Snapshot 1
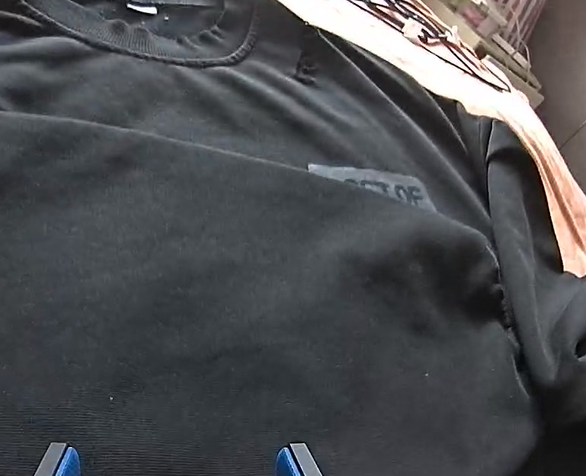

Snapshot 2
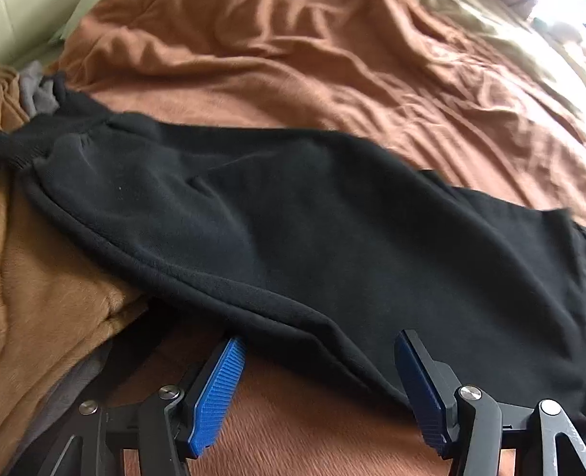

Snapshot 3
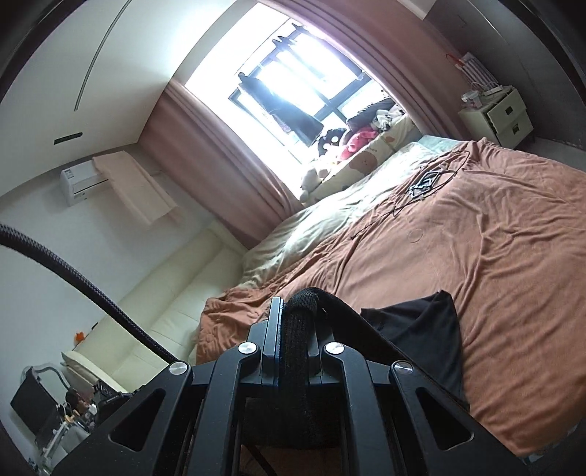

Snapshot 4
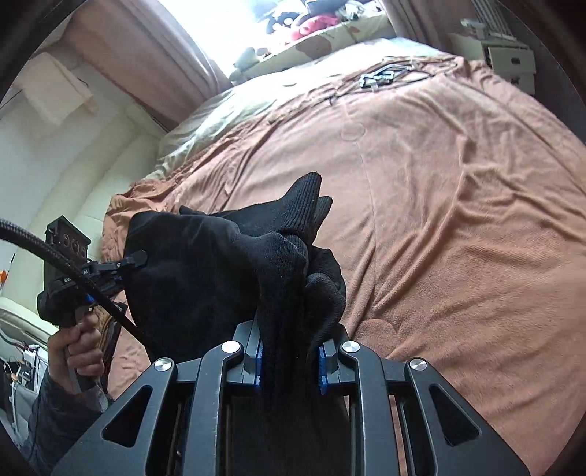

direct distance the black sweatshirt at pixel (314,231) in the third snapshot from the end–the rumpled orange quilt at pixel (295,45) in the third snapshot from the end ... 22.4cm
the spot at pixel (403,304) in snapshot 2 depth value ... 15.2cm
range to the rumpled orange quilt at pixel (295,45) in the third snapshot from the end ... 26.4cm
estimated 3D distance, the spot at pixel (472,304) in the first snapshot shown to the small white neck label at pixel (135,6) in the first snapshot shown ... 26.0cm
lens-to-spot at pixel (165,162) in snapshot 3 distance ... 189.4cm
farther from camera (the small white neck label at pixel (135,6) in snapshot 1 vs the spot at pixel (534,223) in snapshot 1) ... the spot at pixel (534,223) in snapshot 1
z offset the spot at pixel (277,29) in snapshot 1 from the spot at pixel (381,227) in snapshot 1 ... 7.4cm
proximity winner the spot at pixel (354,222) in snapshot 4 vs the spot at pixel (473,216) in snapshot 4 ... the spot at pixel (473,216) in snapshot 4
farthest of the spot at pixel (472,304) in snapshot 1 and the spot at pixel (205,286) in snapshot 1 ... the spot at pixel (472,304) in snapshot 1
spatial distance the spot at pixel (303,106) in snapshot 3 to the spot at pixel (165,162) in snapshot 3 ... 146.3cm
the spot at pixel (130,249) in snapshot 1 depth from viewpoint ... 15.6cm
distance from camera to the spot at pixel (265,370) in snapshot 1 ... 15.3cm
